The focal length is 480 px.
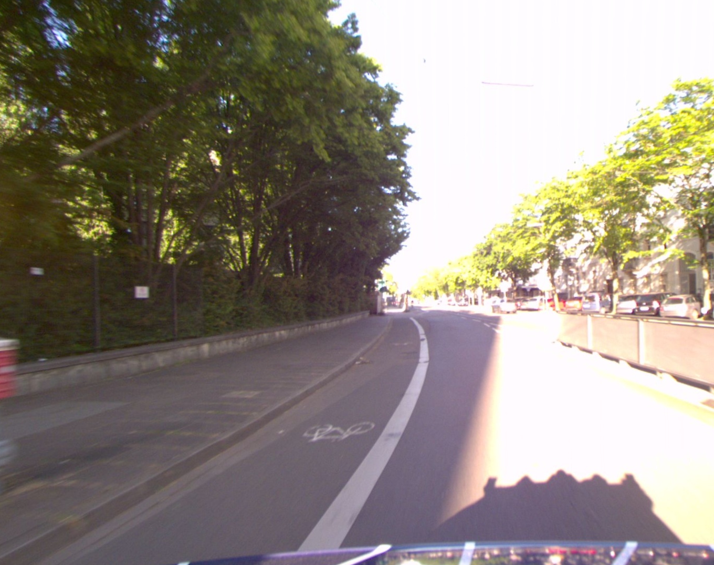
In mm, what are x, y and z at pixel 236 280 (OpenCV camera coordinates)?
(-4197, -22, 19603)

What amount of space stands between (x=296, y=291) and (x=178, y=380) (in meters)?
11.8

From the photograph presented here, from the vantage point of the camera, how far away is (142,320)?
43.5 ft

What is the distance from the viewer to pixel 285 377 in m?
11.1

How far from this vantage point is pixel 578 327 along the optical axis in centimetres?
1049

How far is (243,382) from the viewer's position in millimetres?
10428

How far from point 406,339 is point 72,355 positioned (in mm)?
12540

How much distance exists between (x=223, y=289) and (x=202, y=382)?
5433 mm

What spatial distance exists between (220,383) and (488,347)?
26.3 ft

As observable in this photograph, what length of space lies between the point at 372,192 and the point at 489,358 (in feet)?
29.3

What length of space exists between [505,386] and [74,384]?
7.57 meters

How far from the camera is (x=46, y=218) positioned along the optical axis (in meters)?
9.55

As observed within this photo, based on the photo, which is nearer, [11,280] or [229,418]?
[229,418]

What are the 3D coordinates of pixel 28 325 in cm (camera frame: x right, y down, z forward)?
(-555, 80, 1009)

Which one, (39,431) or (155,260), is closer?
(39,431)

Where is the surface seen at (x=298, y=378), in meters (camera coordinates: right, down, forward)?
(-1.12, 2.09, 10.88)

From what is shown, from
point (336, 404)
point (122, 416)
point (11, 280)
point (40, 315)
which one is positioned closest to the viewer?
point (122, 416)

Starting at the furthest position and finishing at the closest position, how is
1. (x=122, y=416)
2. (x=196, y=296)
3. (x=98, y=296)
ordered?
(x=196, y=296) → (x=98, y=296) → (x=122, y=416)

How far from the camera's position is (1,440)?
22.1 feet

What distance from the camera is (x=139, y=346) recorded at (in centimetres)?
1220

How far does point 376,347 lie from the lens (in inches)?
727

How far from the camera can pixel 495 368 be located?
1054 centimetres

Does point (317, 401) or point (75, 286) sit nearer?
point (317, 401)
